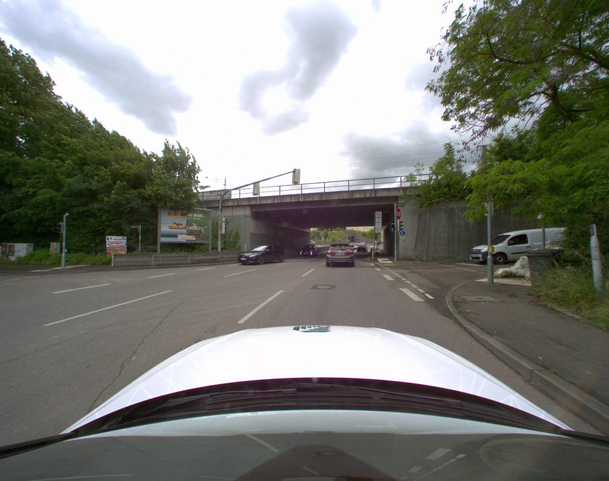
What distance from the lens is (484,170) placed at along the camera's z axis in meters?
5.73

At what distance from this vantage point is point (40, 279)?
1026cm

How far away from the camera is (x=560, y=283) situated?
4.87 m

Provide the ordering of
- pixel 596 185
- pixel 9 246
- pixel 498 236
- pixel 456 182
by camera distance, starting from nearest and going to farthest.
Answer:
pixel 596 185, pixel 498 236, pixel 456 182, pixel 9 246

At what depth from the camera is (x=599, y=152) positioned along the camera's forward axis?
4.75m

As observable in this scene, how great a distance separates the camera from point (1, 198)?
17.8 metres

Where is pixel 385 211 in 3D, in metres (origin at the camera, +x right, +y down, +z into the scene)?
(8.08, -2.84, 24.07)

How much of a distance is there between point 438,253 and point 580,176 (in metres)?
12.4

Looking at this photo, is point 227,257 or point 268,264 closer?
point 268,264

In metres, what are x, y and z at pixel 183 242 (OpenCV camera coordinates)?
(-10.16, 0.28, 18.51)

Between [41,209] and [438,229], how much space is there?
31.0 m

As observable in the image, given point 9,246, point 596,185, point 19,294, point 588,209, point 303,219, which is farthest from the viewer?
point 303,219

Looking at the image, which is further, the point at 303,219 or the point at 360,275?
the point at 303,219

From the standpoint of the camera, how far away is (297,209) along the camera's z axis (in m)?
23.2

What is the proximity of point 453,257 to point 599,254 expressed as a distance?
11611 mm

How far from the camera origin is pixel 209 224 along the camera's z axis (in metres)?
19.6

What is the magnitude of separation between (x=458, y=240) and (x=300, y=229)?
27.8m

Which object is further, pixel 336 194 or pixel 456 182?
pixel 336 194

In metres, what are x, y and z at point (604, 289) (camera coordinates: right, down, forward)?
(5.80, 0.97, 4.47)

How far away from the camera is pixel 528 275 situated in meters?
6.03

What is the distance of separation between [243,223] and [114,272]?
12511mm

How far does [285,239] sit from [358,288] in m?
26.8

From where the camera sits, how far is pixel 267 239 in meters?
27.5
